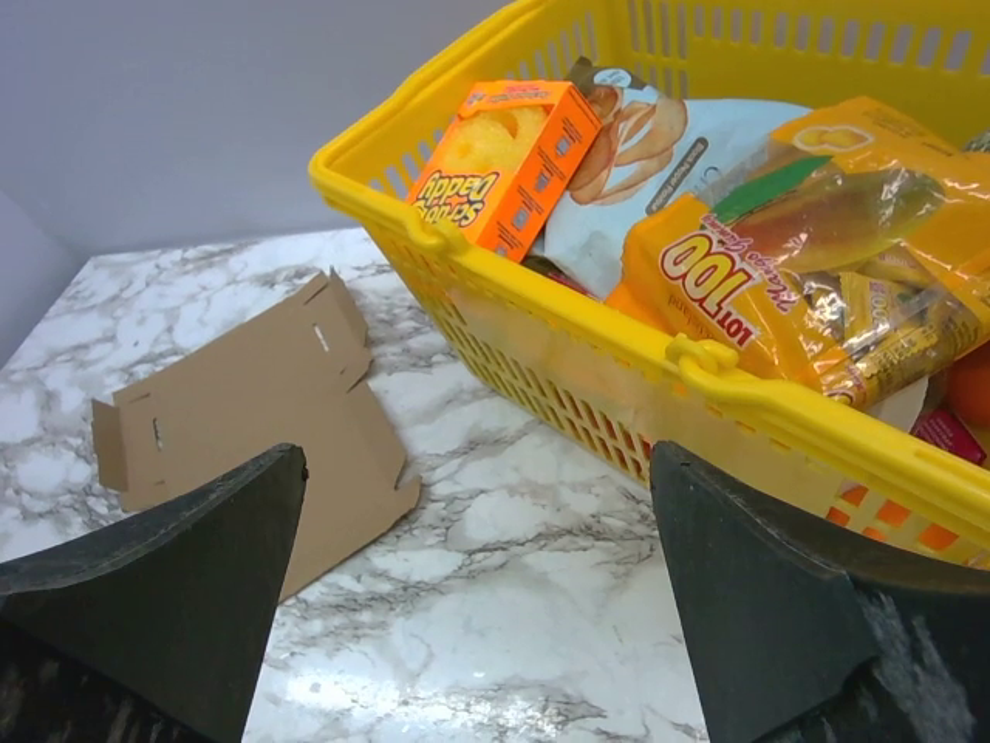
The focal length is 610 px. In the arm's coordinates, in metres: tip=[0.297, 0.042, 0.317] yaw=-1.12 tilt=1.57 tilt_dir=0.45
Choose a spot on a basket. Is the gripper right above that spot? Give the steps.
Basket: pixel (616, 386)
Spot straight below the gripper: (615, 711)
Offset right in the image ≈ 0.036 m
Offset up in the image ≈ 0.124 m
Image right, in the arm's axes = (cos(yaw), sin(yaw)) = (cos(-1.12), sin(-1.12)) = (0.436, -0.900)
Image up, in the arm's axes = (-sin(yaw), cos(yaw)) = (0.900, 0.436)
Move = offset right · image right + offset up · image up = 0.036 · (0.436, -0.900) + 0.124 · (0.900, 0.436) = (0.127, 0.022) m
Target = tip + move = (0.297, 0.042) + (0.127, 0.022) = (0.424, 0.064) m
Distance to move = √(0.127² + 0.022²) = 0.129 m
Lined up (within 0.02 m)? 0.129 ≥ 0.02, so no
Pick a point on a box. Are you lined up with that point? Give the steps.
Box: pixel (500, 205)
Spot straight below the gripper: (615, 711)
Offset right in the image ≈ -0.014 m
Offset up in the image ≈ 0.236 m
Image right, in the arm's axes = (cos(yaw), sin(yaw)) = (cos(-1.12), sin(-1.12)) = (0.436, -0.900)
Image up, in the arm's axes = (-sin(yaw), cos(yaw)) = (0.900, 0.436)
Move = offset right · image right + offset up · image up = -0.014 · (0.436, -0.900) + 0.236 · (0.900, 0.436) = (0.206, 0.115) m
Target = tip + move = (0.297, 0.042) + (0.206, 0.115) = (0.503, 0.157) m
Distance to move = √(0.206² + 0.115²) = 0.236 m
Lined up (within 0.02 m)? 0.236 ≥ 0.02, so no
